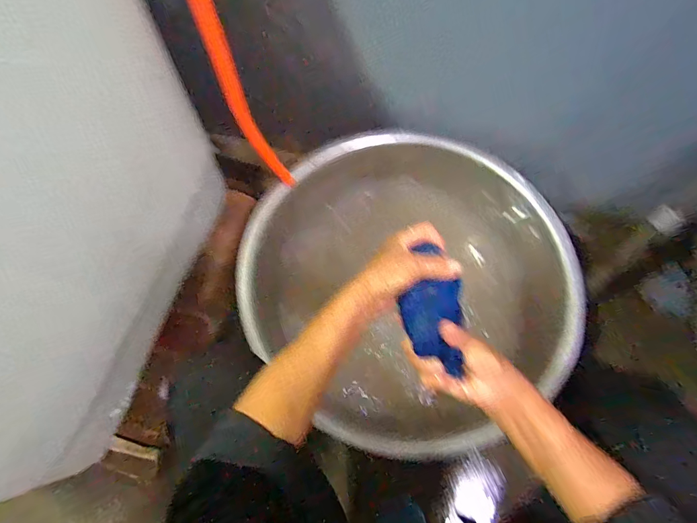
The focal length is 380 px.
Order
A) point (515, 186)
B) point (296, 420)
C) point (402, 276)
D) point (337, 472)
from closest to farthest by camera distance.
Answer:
1. point (296, 420)
2. point (402, 276)
3. point (337, 472)
4. point (515, 186)

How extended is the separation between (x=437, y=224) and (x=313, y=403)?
647 millimetres

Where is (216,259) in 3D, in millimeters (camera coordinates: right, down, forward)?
(-306, -4, 874)

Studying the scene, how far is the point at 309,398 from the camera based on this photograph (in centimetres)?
35.5

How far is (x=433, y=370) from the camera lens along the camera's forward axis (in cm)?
42.2

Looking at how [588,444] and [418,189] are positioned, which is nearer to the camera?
[588,444]

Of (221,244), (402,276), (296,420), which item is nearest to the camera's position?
(296,420)

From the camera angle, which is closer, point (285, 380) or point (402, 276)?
point (285, 380)

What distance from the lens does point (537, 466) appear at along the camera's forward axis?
0.384m

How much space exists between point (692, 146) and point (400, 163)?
0.525 meters

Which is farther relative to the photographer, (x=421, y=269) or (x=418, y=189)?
(x=418, y=189)

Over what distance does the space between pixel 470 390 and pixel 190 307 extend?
642 millimetres

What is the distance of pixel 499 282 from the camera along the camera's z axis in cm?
86.4

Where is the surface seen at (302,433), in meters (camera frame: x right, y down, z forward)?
(-0.042, 0.156, 0.342)

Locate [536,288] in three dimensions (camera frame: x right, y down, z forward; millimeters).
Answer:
(418, 58, 839)

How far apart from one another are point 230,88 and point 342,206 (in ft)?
1.205

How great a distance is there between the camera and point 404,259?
425 millimetres

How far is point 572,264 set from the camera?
2.392 ft

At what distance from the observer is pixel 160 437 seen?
2.560 ft

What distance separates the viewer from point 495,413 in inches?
16.16

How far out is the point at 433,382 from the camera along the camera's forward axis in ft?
1.393

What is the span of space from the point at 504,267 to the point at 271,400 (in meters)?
0.687

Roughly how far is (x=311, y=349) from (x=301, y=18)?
664 mm
